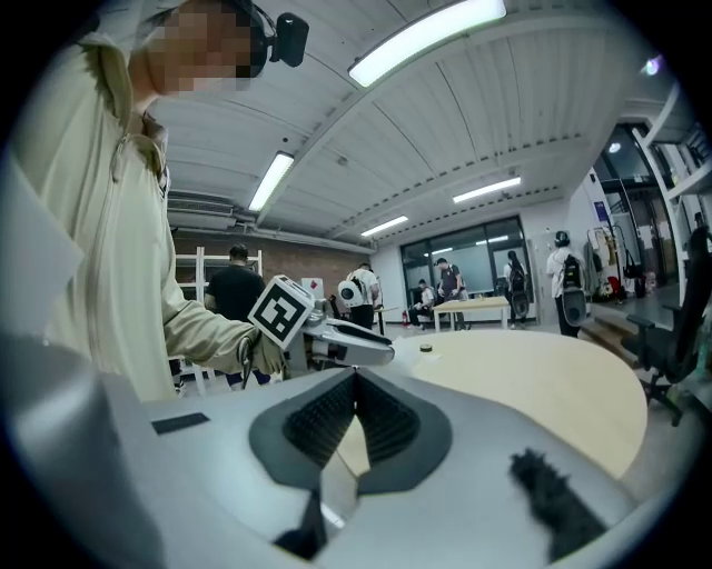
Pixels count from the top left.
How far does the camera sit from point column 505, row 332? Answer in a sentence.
The camera's distance to point column 505, row 332 comes out to 2.3 ft.
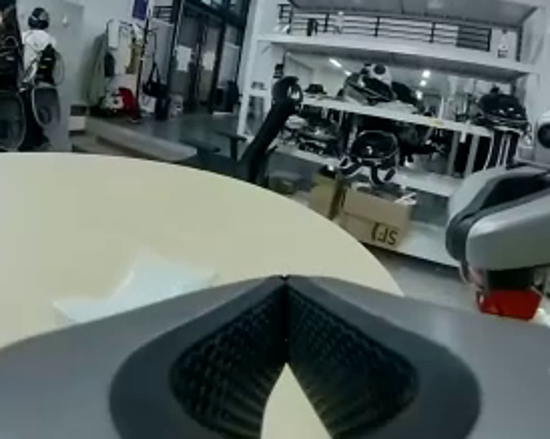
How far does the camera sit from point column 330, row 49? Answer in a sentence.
The camera's distance to point column 330, row 49 comes out to 6.1 ft.
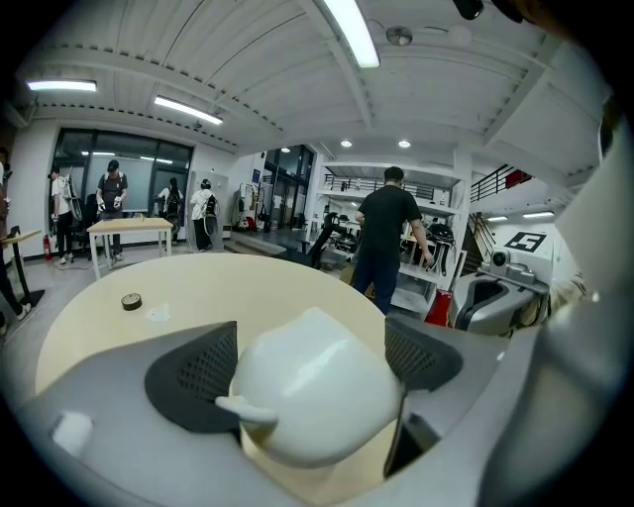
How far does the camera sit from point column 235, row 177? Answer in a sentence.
The camera's distance to point column 235, row 177 comes out to 12.8 ft.
